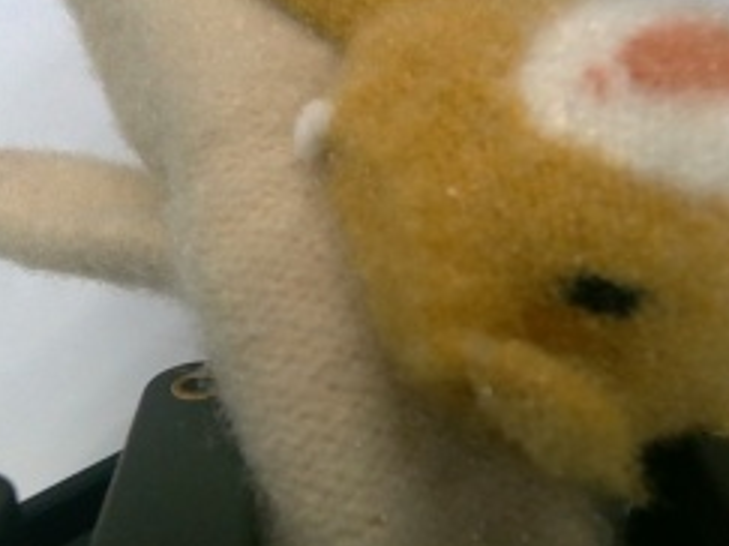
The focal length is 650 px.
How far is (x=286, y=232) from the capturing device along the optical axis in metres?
0.068

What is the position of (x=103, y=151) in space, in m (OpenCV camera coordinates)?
(-0.083, -0.038, 0.211)

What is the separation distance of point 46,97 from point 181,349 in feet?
0.331

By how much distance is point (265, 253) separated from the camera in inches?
2.67

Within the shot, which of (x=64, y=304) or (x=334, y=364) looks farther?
(x=64, y=304)

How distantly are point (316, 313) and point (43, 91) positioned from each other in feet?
0.639

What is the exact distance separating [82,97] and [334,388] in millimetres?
190

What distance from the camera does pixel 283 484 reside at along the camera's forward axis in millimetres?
64

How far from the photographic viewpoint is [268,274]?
67 millimetres

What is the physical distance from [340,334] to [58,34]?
21.1 centimetres

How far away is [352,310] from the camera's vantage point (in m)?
0.066

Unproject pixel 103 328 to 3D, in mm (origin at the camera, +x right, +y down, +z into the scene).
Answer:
(-75, 16, 189)

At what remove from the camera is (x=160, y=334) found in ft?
0.616

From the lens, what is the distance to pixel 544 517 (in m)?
0.065

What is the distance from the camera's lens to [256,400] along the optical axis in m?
0.067

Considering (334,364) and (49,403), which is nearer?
(334,364)

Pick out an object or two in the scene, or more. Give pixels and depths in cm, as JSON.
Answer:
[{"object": "plush glove", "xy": [283, 364], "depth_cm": 6.6}]
